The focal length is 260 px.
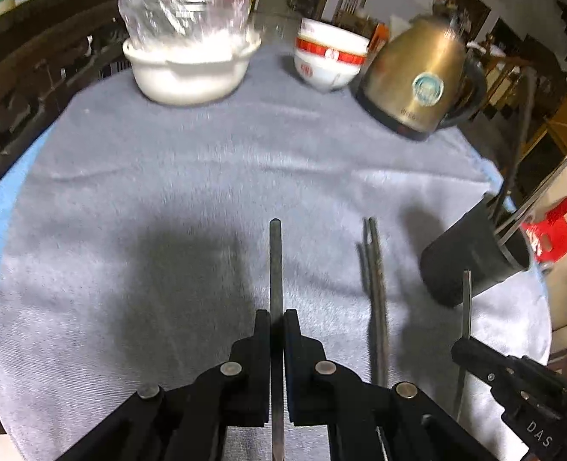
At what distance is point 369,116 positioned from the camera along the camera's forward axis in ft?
1.298

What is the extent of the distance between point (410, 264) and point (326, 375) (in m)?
0.210

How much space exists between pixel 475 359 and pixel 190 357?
0.196m

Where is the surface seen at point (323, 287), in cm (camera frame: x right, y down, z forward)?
(3.3, 4.6, 21.0)

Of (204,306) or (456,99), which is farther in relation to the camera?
(456,99)

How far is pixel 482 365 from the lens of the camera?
0.386 ft

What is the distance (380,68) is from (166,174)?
357mm

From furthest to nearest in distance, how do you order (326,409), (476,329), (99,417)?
1. (476,329)
2. (99,417)
3. (326,409)

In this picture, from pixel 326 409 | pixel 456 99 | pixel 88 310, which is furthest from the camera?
pixel 456 99

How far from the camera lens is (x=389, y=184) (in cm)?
30.5

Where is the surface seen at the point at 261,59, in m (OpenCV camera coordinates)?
(-0.037, -0.332, 0.431)

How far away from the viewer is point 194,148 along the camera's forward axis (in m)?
0.260

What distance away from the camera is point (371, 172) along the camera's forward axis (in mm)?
306

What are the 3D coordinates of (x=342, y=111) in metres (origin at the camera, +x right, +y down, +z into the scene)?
(0.093, -0.187, 0.378)

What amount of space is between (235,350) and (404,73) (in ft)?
1.360

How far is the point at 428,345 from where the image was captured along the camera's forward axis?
0.203m

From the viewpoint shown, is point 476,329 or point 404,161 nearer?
point 476,329

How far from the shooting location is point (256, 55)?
1.442 feet

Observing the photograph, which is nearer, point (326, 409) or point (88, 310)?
point (326, 409)

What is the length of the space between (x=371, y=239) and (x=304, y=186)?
85mm

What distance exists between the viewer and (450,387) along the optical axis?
0.606 ft

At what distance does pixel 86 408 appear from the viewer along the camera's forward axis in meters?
0.112

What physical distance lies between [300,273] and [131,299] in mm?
135
